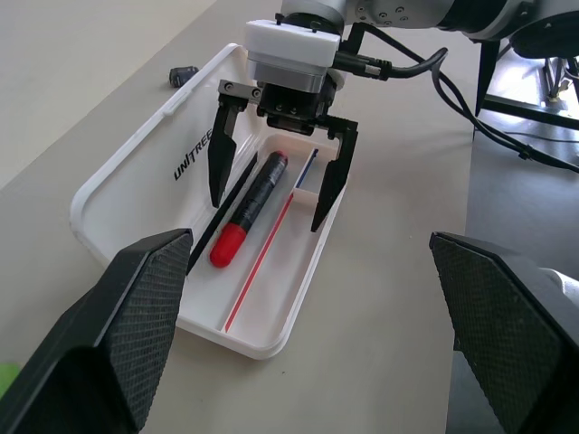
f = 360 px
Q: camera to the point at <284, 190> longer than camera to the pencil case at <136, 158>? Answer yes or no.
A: yes
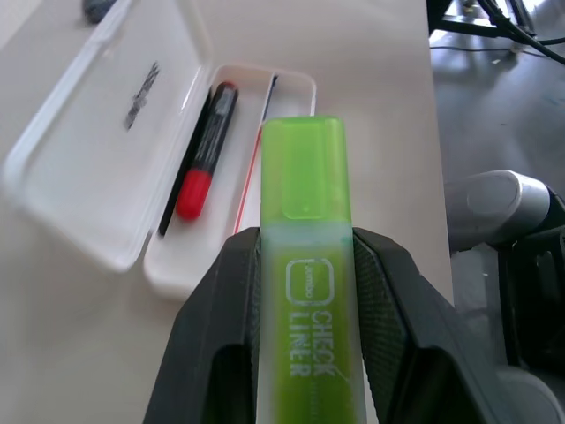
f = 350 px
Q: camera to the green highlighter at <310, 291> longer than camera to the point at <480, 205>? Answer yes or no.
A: no
